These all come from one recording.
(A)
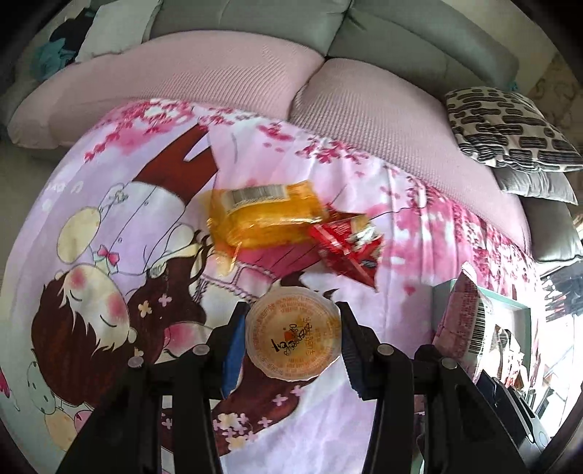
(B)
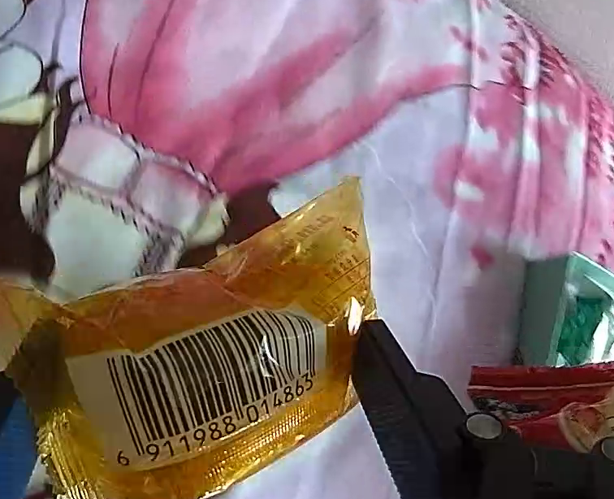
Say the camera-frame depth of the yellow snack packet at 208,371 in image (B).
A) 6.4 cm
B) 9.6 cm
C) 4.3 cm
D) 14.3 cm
B
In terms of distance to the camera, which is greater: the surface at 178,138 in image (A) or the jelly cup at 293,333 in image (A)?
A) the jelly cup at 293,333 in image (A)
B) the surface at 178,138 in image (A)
B
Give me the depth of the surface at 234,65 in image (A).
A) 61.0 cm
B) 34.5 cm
B
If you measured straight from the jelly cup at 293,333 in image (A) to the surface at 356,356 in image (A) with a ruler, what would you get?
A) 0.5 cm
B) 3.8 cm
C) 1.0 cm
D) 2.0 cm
B
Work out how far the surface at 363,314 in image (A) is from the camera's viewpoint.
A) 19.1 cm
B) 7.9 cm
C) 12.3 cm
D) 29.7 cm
A
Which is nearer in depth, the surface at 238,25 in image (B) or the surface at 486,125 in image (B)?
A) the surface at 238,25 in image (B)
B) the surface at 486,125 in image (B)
A
